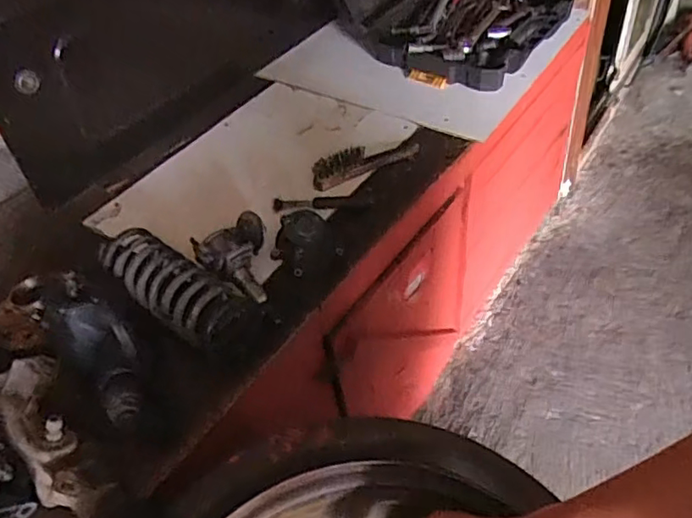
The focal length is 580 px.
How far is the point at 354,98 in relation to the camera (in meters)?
1.215

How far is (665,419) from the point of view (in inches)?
53.09

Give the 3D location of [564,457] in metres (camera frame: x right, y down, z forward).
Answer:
(0.498, 0.451, 1.326)

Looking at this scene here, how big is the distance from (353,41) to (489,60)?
0.315m

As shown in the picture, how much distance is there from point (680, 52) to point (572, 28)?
49.80 inches

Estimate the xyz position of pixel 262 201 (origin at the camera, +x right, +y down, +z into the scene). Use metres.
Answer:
(-0.149, -0.102, 1.040)

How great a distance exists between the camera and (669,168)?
6.314ft

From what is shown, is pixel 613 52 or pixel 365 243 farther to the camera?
pixel 613 52

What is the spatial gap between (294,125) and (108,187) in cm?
36.0

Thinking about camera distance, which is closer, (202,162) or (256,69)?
(202,162)

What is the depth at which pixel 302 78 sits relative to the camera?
124.1cm

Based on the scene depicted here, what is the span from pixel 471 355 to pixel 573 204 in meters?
0.644

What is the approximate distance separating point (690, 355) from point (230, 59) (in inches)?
52.43

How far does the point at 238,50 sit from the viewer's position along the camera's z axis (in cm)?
125.4

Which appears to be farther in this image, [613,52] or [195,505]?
[613,52]

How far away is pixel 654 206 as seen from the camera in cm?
181.4

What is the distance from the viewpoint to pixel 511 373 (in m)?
1.475

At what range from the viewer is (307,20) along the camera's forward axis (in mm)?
1357

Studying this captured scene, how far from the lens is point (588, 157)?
1.918m

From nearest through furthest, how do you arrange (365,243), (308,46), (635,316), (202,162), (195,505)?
(195,505), (365,243), (202,162), (308,46), (635,316)

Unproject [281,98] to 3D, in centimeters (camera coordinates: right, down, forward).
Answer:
(-13.4, -33.5, 120.3)

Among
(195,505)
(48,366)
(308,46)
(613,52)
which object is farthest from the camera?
(613,52)

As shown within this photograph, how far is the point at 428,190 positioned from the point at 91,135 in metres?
0.595
